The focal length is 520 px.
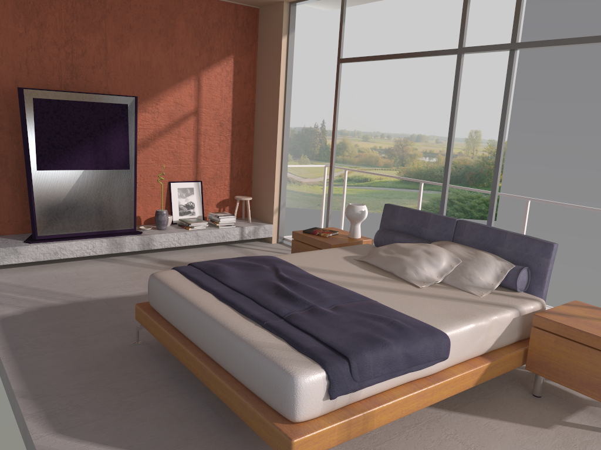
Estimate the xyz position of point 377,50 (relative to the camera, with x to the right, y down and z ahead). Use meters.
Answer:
(3.37, -7.63, 22.74)

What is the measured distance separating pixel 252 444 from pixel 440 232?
2510 millimetres

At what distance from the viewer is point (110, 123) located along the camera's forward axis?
5754 mm

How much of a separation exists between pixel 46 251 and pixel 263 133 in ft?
10.3

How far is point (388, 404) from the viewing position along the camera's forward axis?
266 centimetres

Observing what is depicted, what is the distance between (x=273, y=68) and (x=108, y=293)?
3.65 m

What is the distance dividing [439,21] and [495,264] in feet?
69.4

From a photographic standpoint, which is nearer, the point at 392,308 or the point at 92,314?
the point at 392,308

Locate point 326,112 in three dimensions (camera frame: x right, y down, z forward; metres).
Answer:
(1.15, -5.04, 23.36)

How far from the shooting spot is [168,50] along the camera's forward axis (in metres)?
6.40

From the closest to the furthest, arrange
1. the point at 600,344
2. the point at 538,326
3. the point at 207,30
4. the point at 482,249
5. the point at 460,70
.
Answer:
the point at 600,344, the point at 538,326, the point at 482,249, the point at 460,70, the point at 207,30

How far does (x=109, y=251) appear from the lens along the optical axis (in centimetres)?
585

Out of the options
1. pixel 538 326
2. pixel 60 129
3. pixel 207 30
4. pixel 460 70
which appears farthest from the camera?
pixel 207 30

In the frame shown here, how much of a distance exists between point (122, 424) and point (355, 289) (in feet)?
5.52

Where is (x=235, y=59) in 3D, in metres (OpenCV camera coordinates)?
(-0.87, -2.22, 6.96)

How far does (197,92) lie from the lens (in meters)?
6.73

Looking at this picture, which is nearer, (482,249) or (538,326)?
(538,326)

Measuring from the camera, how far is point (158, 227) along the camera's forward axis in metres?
6.37

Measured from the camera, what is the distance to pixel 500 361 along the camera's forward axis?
3.27 metres

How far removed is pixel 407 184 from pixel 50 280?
66.3ft

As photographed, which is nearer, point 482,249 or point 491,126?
point 482,249

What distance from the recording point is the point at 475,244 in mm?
4201

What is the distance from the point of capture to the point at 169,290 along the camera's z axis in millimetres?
3430
